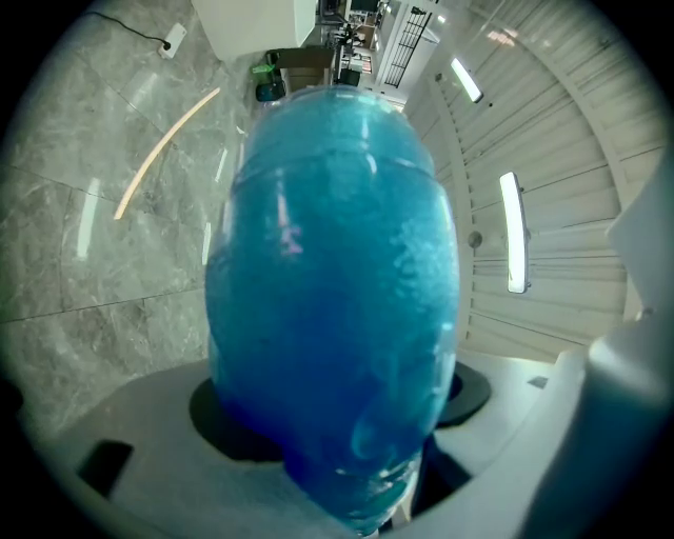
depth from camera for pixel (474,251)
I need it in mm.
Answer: 1667 mm
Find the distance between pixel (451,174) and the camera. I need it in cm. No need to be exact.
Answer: 188 cm
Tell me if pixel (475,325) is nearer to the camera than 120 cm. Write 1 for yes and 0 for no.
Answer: 0
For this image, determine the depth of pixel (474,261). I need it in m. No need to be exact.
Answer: 1.67 m
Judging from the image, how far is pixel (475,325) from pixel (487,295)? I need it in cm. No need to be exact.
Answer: 40 cm
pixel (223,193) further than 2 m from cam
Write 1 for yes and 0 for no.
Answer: 0
